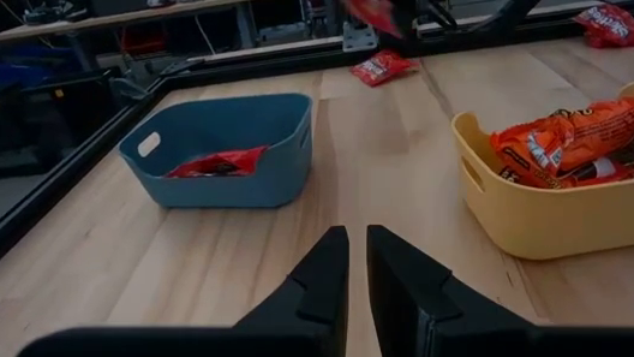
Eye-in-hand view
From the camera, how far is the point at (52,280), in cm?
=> About 28.2 cm from the camera.
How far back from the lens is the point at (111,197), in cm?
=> About 36.8 cm from the camera.
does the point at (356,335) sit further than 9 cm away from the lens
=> yes
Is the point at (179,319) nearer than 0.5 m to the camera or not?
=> yes
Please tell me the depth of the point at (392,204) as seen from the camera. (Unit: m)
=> The camera is 0.293 m from the point at (392,204).
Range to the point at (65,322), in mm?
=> The point at (65,322) sits about 246 mm away.
